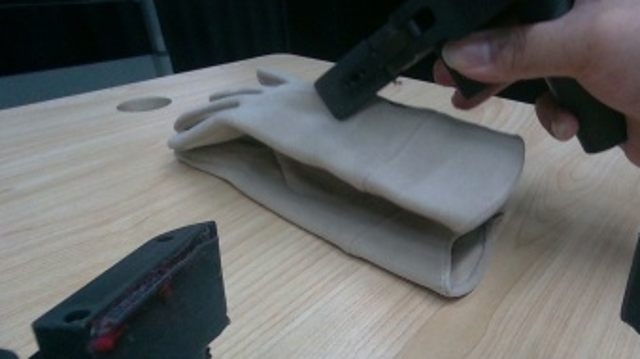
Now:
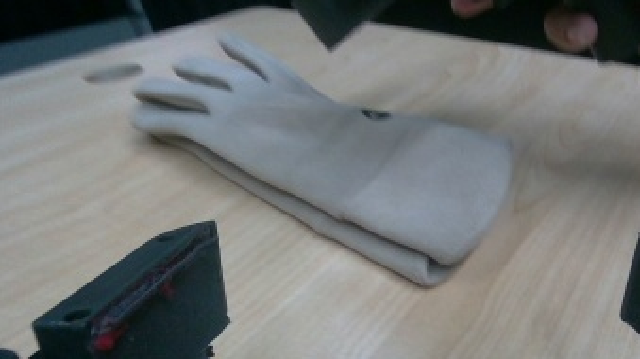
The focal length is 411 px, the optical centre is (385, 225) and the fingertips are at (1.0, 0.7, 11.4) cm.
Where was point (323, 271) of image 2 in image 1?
[343, 286]
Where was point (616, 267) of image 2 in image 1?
[609, 299]
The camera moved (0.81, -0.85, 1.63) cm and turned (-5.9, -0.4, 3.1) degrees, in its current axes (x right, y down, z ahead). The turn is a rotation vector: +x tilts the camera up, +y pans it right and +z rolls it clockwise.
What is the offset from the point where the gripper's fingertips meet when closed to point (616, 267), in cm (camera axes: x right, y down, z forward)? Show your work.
Same point in image 1: (609, 299)
Lens distortion: small
Corrected for the turn = (609, 299) rotated by (5.9, 0.4, -3.1) degrees = (613, 244)
Shift in y = 244 - 267 = -23 px
Pixels from centre = 244 - 225 = 19 px
Depth = (focal length · move down - pixels from centre · move ahead) / shift = (411 · (-0.85) - 19 · 1.63) / (-23) = (-349.35 - 30.97) / (-23) = -380.32 / (-23) = 16.5 cm
Right of the camera = (x - centre x) · depth / focal length = (616 - 385) · 16.5 / 411 = 9.3 cm
Down from the camera = (y - centre y) · depth / focal length = (267 - 225) · 16.5 / 411 = 1.7 cm
From the fingertips = (right, down, depth) - fingertips = (9.3, 1.7, 16.5) - (1.0, 0.7, 11.4) = (8.3, 1.0, 5.1) cm
Would closing now pinch that exact spot? no
